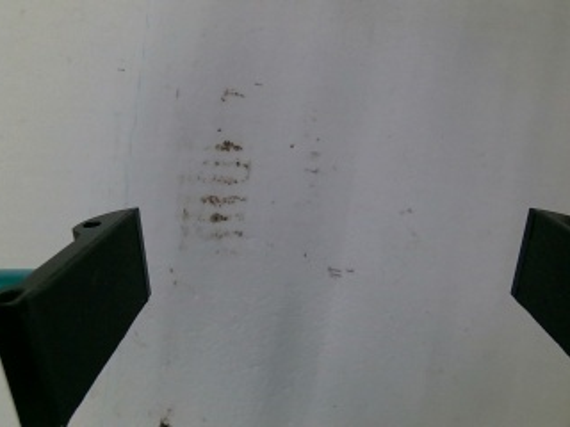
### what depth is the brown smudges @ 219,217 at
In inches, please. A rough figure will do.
10 in.

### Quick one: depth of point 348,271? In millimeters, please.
239 mm.

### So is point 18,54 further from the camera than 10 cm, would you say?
Yes.

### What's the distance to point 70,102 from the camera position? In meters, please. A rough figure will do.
0.25 m.

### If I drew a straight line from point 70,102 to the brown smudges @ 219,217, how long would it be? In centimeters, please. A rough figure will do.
12 cm.

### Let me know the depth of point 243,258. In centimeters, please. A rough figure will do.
24 cm.

